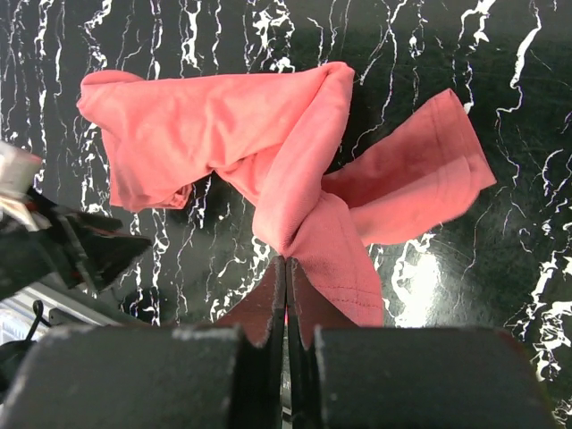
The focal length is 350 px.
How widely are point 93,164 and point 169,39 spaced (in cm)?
22.2

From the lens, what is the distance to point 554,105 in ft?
0.958

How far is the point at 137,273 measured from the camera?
522mm

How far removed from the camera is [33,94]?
0.558 meters

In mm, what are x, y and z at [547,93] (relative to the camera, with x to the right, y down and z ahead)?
(218, -106, 293)

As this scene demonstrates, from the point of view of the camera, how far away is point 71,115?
531 mm

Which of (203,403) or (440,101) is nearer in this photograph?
(203,403)

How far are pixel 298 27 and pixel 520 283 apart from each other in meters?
0.337

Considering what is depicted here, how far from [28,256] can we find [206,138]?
7.79 inches

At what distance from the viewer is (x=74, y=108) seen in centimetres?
52.5

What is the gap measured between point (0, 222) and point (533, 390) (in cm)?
39.8

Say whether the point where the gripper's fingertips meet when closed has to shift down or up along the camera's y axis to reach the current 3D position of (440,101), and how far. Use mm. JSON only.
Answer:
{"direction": "up", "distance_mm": 123}

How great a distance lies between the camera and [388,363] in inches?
1.28

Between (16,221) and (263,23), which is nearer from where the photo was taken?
(16,221)

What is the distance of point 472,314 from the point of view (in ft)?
1.120

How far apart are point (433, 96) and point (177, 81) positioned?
0.248m

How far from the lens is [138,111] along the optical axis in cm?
35.0

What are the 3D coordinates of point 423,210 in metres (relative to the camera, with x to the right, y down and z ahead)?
(0.114, -0.007, 0.298)

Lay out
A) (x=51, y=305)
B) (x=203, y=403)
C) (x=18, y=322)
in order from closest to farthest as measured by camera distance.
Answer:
(x=203, y=403) < (x=51, y=305) < (x=18, y=322)

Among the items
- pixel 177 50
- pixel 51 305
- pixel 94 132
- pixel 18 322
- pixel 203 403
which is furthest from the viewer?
pixel 18 322

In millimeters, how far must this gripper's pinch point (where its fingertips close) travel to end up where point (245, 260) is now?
298

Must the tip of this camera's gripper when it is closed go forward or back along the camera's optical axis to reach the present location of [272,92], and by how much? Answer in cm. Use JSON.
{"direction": "forward", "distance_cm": 18.6}

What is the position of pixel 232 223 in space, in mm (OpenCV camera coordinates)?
(-71, 7, 440)

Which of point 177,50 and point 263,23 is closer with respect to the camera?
point 263,23

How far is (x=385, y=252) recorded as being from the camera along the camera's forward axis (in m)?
0.367

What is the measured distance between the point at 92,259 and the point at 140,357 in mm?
363

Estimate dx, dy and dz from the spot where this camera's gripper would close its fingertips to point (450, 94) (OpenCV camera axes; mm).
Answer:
(143, -128, 154)
